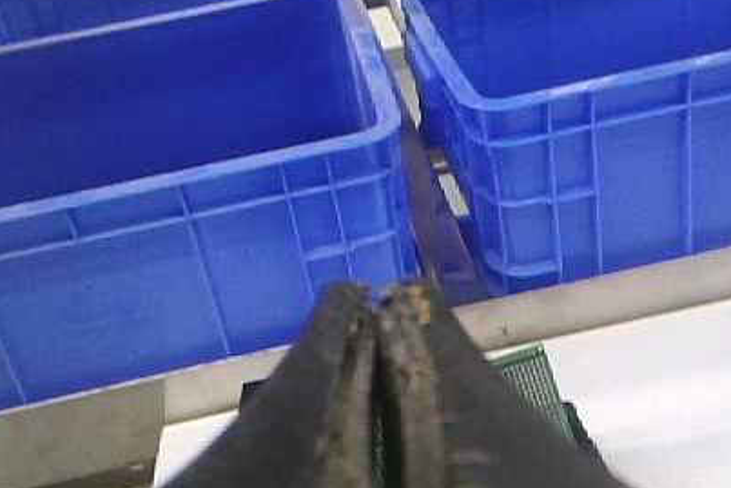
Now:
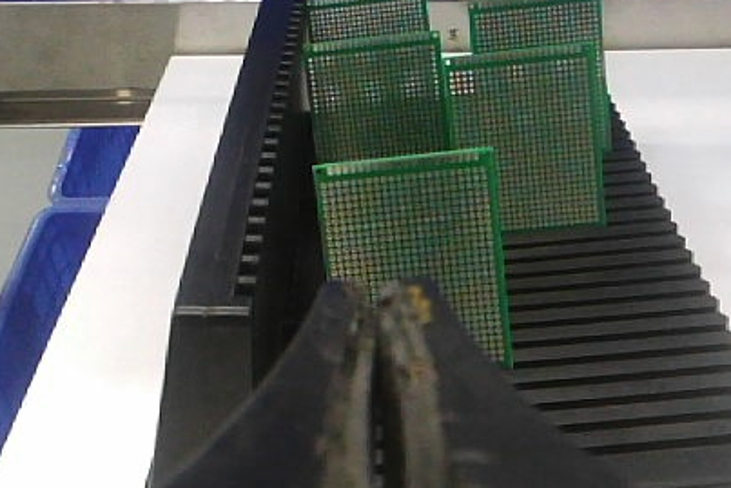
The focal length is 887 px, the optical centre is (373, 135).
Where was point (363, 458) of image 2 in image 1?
on the gripper
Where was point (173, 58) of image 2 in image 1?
[165, 429]
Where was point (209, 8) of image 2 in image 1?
[193, 375]
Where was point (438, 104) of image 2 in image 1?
out of view
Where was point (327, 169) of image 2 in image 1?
out of view
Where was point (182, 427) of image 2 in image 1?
out of view
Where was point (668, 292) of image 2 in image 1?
out of view
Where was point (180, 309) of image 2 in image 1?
out of view
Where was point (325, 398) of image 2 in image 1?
on the gripper
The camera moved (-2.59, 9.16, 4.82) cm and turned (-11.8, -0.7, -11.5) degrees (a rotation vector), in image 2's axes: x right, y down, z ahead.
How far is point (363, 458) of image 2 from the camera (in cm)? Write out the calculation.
In image 1: it moves with the camera, so can't triangulate
Depth ≈ 9.3 cm
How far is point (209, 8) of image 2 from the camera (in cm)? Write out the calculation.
In image 1: (193, 375)
Lens distortion: small
With the camera's turn undone = (193, 375) rotated by (11.8, 0.7, 11.5) degrees = (184, 150)
Parallax in y = 150 - 8 = 142 px
Pixels from centre = 150 - 135 = 15 px
Depth = (focal length × move down - pixels from centre × move ahead) / parallax = (887 × 9.16 - 15 × 4.82) / 142 = (8124.92 - 72.3) / 142 = 8052.62 / 142 = 56.7 cm
